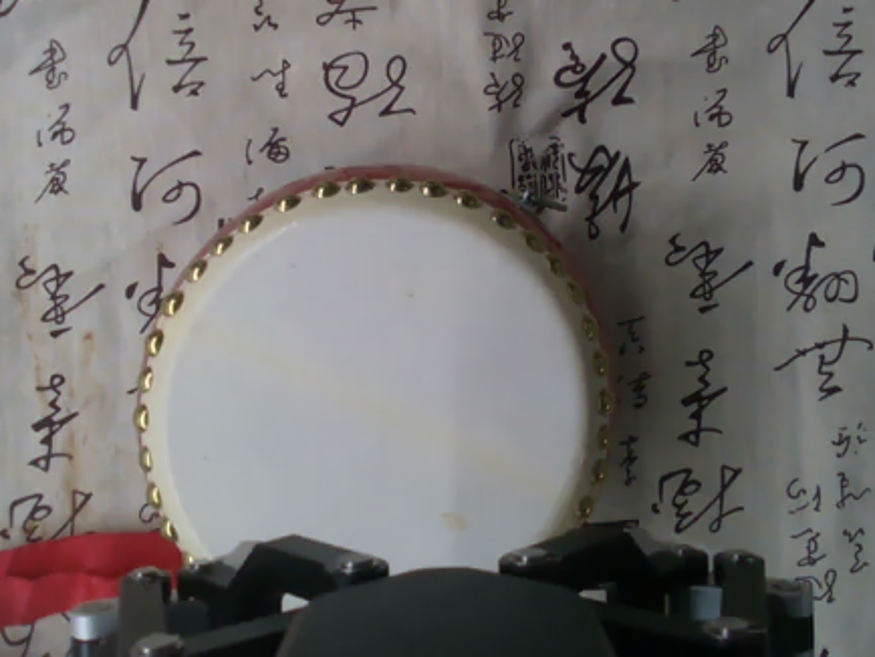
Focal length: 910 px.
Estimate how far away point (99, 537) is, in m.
0.406
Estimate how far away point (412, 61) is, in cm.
40.7
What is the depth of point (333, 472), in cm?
30.2
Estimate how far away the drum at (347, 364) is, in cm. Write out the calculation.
True size ≈ 15.8 cm
Opposite edges: (146, 351), (611, 383)
Size in the image = √((611 - 146)² + (383 - 351)²) = 466 px
Depth = focal length · true size / size in the image = 910 · 15.8 / 466 = 30.9 cm
